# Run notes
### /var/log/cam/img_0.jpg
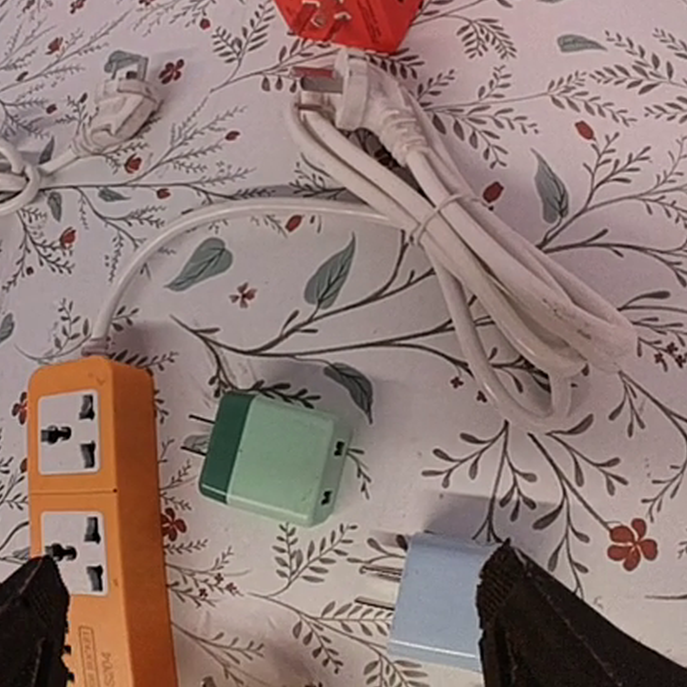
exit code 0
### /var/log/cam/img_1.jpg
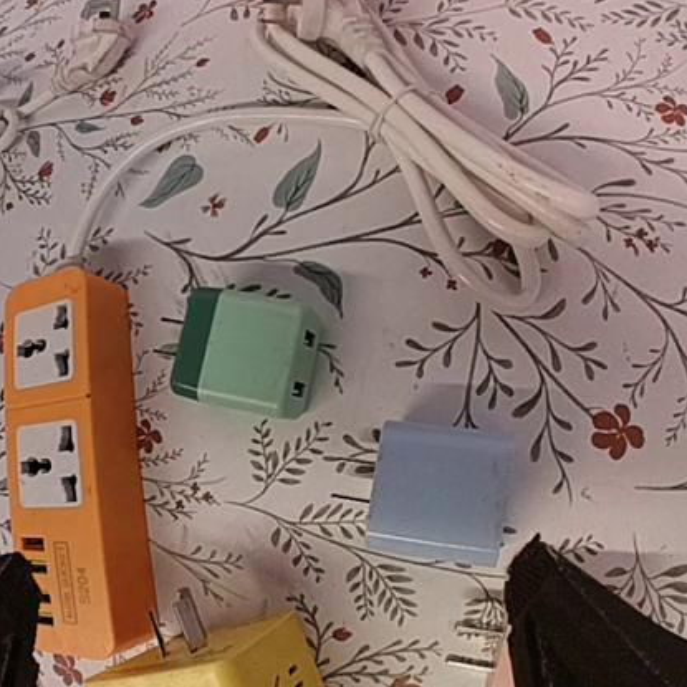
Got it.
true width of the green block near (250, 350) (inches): 2
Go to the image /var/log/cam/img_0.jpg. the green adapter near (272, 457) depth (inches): 7
